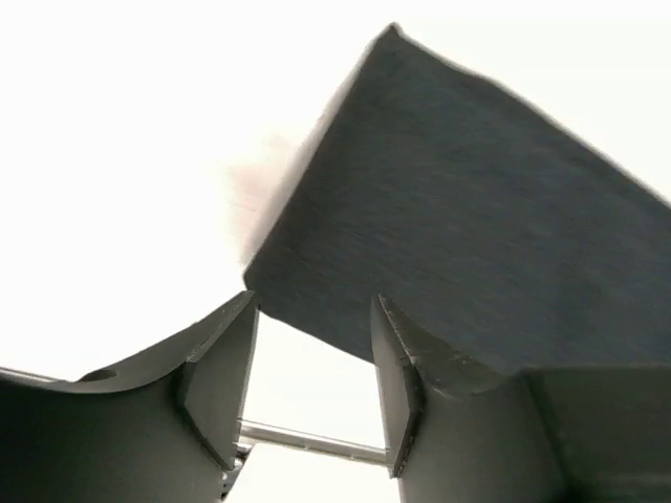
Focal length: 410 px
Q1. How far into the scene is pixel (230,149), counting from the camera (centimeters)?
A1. 24.1 centimetres

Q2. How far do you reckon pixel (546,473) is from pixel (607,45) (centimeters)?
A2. 25.8 centimetres

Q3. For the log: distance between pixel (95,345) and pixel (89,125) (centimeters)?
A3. 18.2 centimetres

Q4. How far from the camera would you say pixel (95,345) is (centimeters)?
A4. 32.6 centimetres

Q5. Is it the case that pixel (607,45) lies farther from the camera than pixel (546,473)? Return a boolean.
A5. True

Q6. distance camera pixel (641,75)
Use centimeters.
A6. 22.5 centimetres

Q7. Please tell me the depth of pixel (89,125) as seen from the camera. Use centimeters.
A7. 23.1 centimetres

